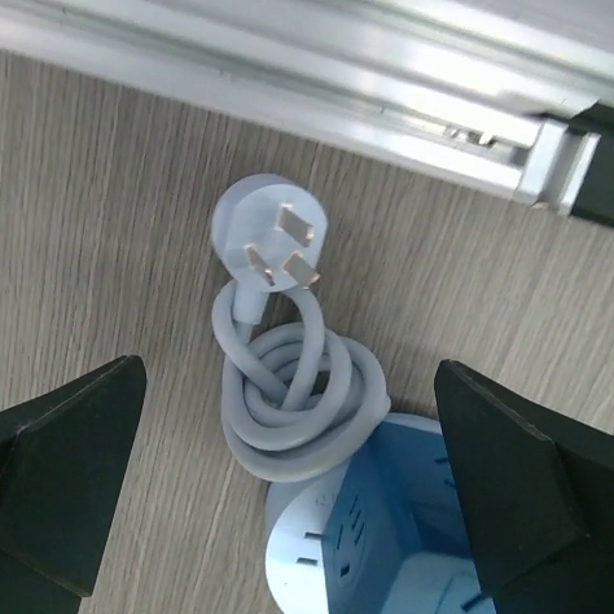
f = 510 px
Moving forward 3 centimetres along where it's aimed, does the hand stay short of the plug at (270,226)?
yes
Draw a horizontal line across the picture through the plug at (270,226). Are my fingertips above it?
no
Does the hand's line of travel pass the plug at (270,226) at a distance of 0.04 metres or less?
yes
